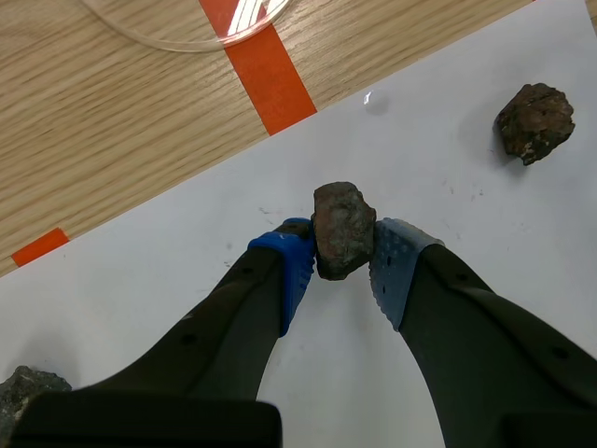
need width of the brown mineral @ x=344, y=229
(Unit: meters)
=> It measures about 0.021 meters.
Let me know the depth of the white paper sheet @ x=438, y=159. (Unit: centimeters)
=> The white paper sheet @ x=438, y=159 sits about 13.9 centimeters away.
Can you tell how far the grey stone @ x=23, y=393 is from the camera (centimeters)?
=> Roughly 12.0 centimeters from the viewpoint.
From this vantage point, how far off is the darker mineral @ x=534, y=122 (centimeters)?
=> Depth: 12.5 centimeters.
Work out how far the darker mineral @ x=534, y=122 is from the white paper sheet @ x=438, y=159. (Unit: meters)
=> About 0.033 meters.
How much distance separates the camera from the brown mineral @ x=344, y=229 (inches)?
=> About 4.9 inches from the camera.
